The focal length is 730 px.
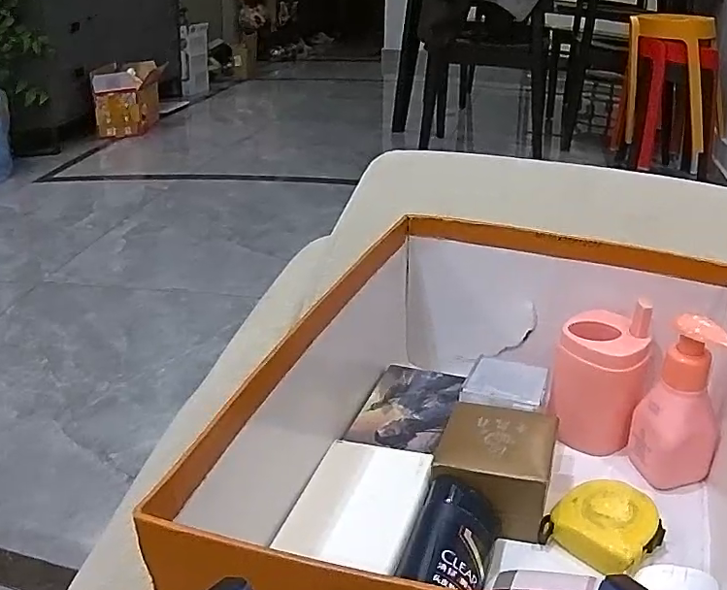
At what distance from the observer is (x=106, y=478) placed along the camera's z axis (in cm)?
102.2

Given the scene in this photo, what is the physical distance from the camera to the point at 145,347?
1.37 metres

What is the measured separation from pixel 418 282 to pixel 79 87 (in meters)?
2.90

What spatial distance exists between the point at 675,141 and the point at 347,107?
1.49m

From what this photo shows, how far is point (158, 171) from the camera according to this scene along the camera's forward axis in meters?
2.48

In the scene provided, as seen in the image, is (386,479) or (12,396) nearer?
(386,479)

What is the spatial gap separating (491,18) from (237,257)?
1.06 m

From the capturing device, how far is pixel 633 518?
0.32 metres

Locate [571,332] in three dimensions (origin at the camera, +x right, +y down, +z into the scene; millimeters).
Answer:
(115, 19, 391)

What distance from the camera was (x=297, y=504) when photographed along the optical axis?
1.083ft

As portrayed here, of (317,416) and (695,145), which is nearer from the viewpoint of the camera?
(317,416)

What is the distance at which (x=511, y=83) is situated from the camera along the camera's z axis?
376.0cm

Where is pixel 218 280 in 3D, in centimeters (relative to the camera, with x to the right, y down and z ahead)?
(-32.7, -3.7, 162.4)

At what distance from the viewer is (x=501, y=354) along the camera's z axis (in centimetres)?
45.7

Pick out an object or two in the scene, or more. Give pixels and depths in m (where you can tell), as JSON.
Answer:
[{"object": "yellow tape measure", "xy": [607, 513], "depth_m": 0.319}, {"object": "pink cup holder", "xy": [602, 380], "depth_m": 0.376}, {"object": "gold box", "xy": [500, 453], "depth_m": 0.335}, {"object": "white box", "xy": [354, 507], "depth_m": 0.328}, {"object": "pink pump bottle", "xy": [679, 414], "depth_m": 0.352}, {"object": "small white jar", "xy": [684, 584]}]

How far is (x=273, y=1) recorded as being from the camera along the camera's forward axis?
4984mm

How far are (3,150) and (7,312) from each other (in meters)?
1.31

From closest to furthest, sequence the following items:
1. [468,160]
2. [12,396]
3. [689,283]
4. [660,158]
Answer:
[689,283], [468,160], [12,396], [660,158]
